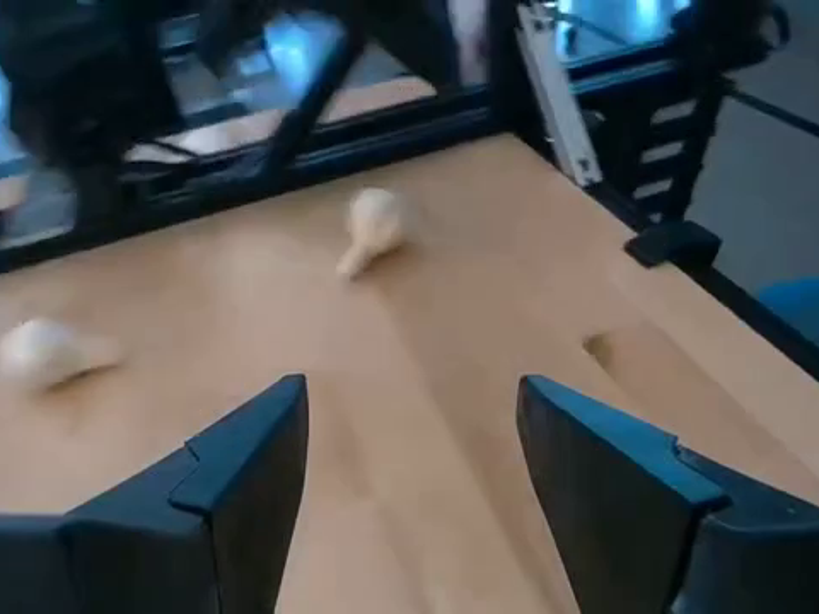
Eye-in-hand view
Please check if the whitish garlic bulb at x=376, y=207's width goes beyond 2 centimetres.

yes

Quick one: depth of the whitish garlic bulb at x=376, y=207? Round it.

The camera is 38 centimetres from the whitish garlic bulb at x=376, y=207.

